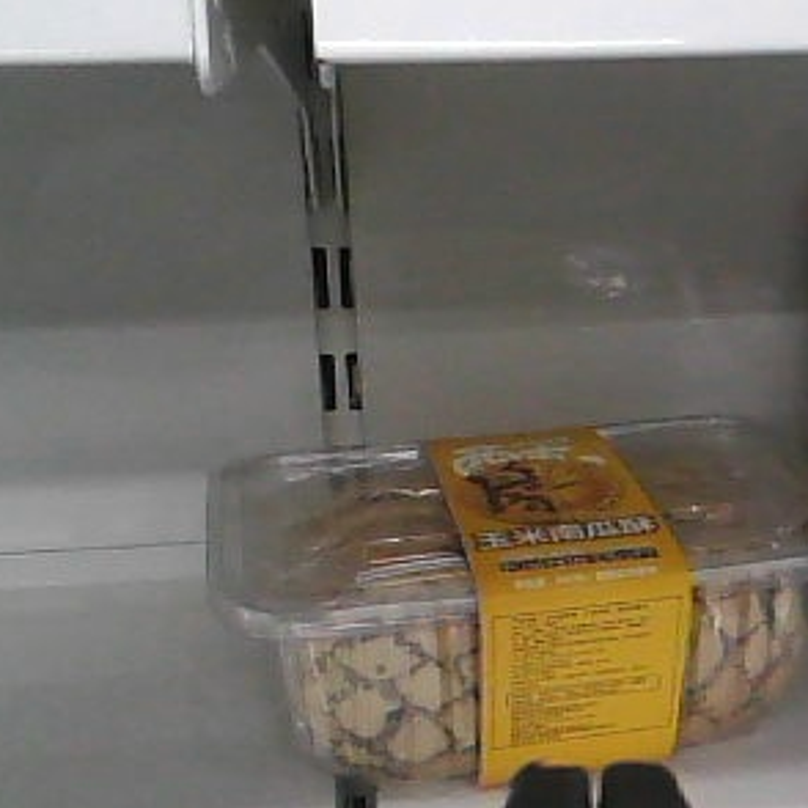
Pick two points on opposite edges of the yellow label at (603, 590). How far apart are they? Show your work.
Physical span ≈ 7.6 cm
Endpoints: (480, 610), (691, 576)
Span in the image = √((691 − 480)² + (610 − 576)²) = 214 px
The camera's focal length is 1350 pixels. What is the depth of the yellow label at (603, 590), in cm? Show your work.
Depth = focal length × physical span / span in the image = 1350 × 7.6 / 214 = 47.9 cm
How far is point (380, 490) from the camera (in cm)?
53.0
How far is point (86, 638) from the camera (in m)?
0.599
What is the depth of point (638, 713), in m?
0.489
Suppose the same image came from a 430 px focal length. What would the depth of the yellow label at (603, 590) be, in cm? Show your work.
Depth = focal length × physical span / span in the image = 430 × 7.6 / 214 = 15.3 cm
